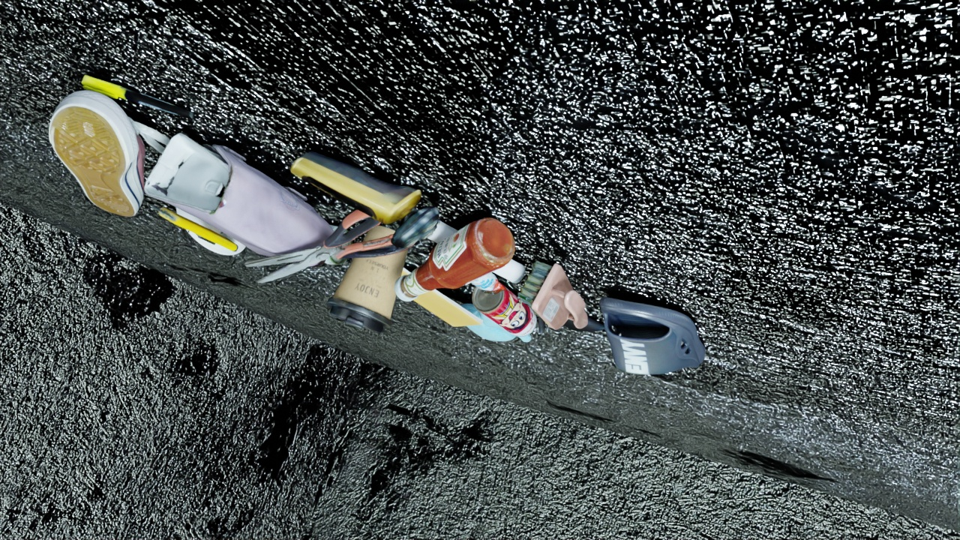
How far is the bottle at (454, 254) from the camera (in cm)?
82.0
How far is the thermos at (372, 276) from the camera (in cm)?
95.3
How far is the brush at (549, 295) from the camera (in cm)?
89.6
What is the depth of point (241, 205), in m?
0.818
